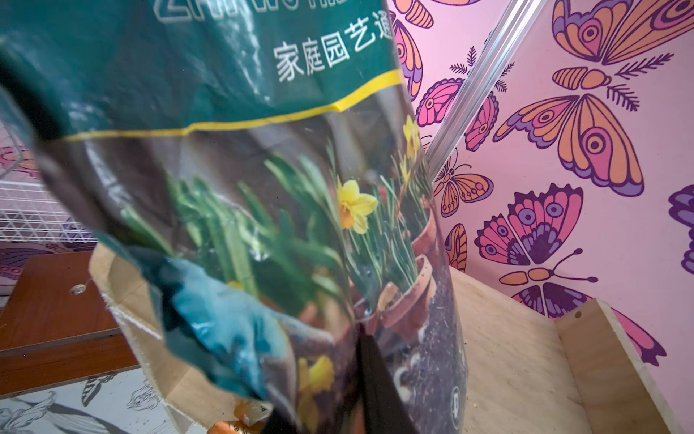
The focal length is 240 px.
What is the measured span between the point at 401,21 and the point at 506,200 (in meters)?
0.317

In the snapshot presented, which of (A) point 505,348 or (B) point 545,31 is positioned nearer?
(A) point 505,348

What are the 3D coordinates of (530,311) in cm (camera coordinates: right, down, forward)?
(21.9, 10.6, 28.1)

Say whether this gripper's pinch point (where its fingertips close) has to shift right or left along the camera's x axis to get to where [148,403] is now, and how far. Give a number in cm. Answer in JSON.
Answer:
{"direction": "left", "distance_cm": 35.5}

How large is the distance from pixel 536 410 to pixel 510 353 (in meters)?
0.041

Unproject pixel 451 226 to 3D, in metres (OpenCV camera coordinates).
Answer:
(0.232, 0.026, 0.511)

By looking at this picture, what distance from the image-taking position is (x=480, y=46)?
423mm

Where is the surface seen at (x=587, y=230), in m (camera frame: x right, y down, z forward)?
(0.312, 0.021, 0.309)

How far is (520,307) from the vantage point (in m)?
0.281

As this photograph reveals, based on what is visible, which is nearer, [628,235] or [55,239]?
[628,235]

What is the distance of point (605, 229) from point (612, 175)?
0.060 metres

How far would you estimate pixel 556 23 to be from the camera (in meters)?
0.353

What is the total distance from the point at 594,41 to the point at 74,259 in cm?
84.5

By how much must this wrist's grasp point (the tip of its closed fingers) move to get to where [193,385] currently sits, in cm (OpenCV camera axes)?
(-19.1, 15.8, 22.1)

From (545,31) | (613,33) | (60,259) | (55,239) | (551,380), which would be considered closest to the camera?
(551,380)

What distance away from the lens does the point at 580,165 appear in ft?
1.044

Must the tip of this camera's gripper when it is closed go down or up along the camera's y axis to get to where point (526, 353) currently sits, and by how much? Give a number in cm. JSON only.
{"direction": "down", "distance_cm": 7.7}

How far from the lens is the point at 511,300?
11.17 inches

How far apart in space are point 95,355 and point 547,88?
0.883 meters

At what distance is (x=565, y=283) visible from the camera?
1.065 feet

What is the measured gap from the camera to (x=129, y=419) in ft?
1.399

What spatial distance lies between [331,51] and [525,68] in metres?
0.442

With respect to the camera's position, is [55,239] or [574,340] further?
[55,239]

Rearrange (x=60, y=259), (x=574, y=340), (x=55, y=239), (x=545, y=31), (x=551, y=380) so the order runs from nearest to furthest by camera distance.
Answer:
(x=551, y=380)
(x=574, y=340)
(x=545, y=31)
(x=60, y=259)
(x=55, y=239)

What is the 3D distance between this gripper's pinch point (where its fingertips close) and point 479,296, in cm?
23.9

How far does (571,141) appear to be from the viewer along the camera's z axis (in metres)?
0.329

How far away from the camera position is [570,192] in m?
0.326
